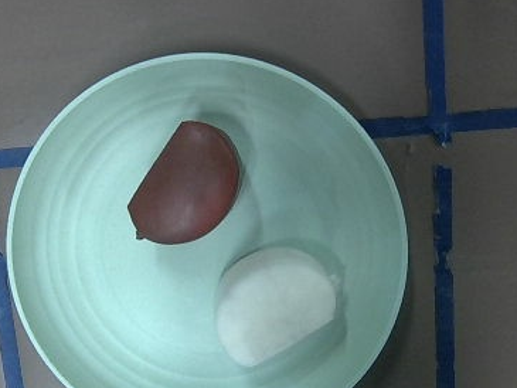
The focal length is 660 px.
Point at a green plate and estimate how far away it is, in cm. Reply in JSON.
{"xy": [116, 307], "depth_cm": 35.4}
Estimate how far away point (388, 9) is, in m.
0.33
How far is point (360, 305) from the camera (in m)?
0.34
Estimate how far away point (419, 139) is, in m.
0.34
